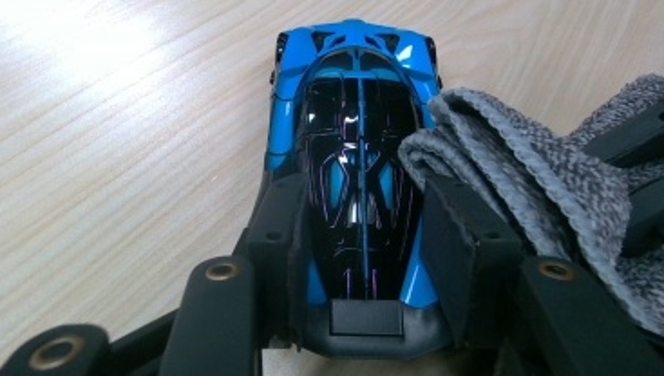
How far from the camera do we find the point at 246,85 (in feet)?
0.60

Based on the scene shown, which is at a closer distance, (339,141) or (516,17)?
(339,141)

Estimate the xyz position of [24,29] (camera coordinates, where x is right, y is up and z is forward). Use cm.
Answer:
(-16.0, 8.2, 20.0)

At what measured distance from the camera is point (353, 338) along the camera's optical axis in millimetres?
86

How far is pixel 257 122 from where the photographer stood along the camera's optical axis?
0.558 ft

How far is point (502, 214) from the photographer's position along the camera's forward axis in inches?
3.40

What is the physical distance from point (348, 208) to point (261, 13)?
0.529 feet

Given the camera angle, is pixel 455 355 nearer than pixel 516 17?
Yes

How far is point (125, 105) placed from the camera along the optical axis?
17.3 cm

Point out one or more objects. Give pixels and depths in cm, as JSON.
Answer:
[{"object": "blue toy car", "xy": [353, 118], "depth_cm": 11.0}]

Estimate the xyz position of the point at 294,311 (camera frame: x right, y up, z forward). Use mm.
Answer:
(-7, -24, 78)

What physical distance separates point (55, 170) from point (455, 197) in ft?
0.50

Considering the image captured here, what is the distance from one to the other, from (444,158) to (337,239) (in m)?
0.03

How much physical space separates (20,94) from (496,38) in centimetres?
23.4

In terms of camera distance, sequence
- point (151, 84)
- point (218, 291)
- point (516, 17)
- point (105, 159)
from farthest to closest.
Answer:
point (516, 17), point (151, 84), point (105, 159), point (218, 291)

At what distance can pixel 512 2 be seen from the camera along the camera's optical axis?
228 mm

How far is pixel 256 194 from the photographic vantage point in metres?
0.15

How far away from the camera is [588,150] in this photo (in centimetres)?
12.0
